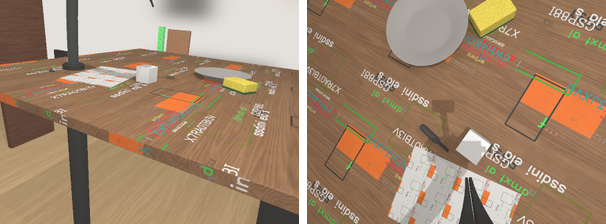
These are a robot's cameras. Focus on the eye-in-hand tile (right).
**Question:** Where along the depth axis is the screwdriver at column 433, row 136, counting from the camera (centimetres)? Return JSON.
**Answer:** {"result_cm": 37.4}

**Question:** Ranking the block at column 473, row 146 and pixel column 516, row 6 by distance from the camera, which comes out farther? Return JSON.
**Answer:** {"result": "pixel column 516, row 6"}

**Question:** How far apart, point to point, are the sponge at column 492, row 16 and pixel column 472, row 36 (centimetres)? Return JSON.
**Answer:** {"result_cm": 6.7}

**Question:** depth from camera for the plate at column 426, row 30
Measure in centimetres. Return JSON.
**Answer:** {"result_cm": 41.4}

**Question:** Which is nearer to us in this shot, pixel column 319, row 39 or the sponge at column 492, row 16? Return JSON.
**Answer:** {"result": "sponge at column 492, row 16"}

